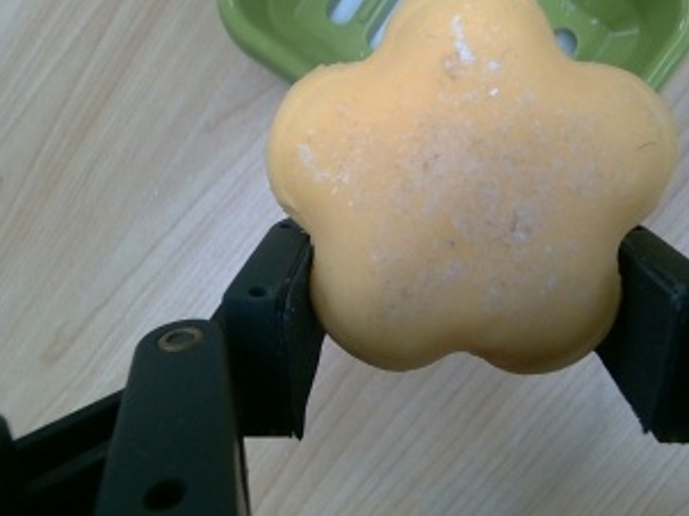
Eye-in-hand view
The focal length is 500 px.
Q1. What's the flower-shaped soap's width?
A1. roughly 6.5 cm

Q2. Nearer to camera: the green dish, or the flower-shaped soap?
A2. the flower-shaped soap

